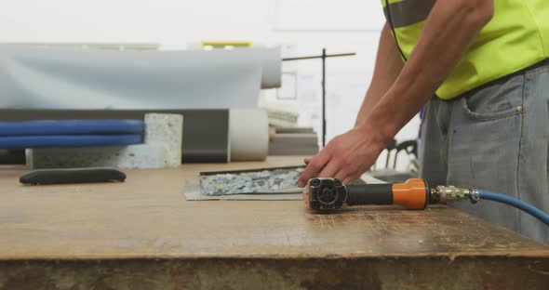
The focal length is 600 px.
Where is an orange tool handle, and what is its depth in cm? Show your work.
Location: (390, 194)
Edge pixels: (347, 194), (428, 192)
Apparent size = sqrt((428 - 347)^2 + (194 - 192)^2) = 81 px
Physical size ≈ 15.4 cm
Depth = focal length * physical size / apparent size = 600 * 15.4 / 81 = 114.1 cm
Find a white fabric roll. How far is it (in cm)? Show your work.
Location: (248, 134)
Edge pixels: (247, 109), (248, 160)
Apparent size = sqrt((248 - 247)^2 + (160 - 109)^2) = 51 px
Physical size ≈ 17.7 cm
Depth = focal length * physical size / apparent size = 600 * 17.7 / 51 = 208.2 cm
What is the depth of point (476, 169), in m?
1.457
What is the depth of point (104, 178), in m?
1.472
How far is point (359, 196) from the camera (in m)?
1.144
